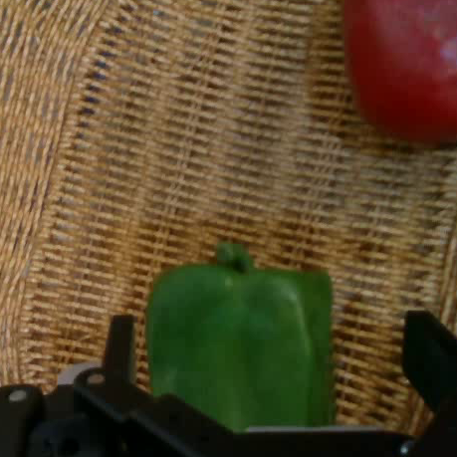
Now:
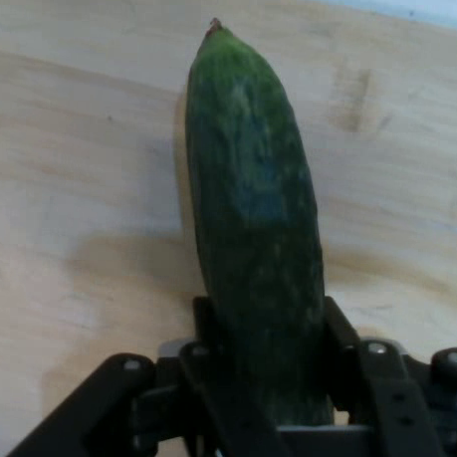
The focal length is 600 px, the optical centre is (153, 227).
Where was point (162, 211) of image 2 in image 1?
out of view
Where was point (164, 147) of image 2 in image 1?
out of view
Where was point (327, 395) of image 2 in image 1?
out of view
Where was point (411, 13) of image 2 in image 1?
out of view
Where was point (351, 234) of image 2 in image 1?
out of view
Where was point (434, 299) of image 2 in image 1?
out of view
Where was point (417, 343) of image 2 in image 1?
out of view
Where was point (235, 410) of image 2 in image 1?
on the gripper
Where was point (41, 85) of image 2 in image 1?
out of view
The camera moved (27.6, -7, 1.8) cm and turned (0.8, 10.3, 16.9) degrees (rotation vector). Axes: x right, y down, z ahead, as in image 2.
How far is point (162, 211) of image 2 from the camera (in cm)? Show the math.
In image 1: out of view, so can't triangulate
Depth by eye ≈ 23.7 cm
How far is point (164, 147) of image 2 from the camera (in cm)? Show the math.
In image 1: out of view, so can't triangulate
Depth by eye ≈ 23.8 cm
